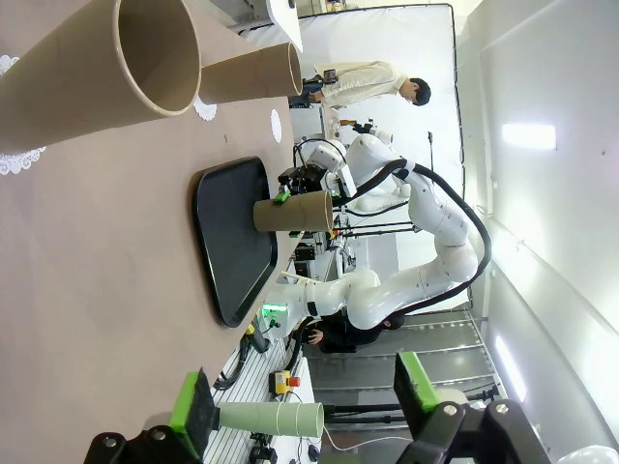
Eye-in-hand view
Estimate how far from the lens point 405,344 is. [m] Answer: Looks like 4.00m.
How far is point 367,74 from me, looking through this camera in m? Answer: That's 2.35m.
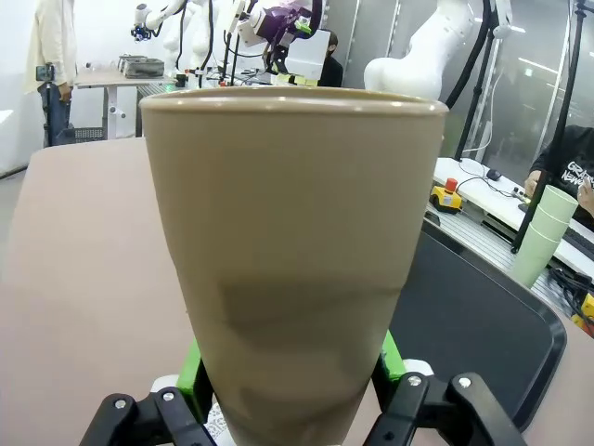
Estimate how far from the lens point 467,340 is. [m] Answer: Looks like 0.29m.
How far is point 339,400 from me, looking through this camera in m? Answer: That's 0.09m.
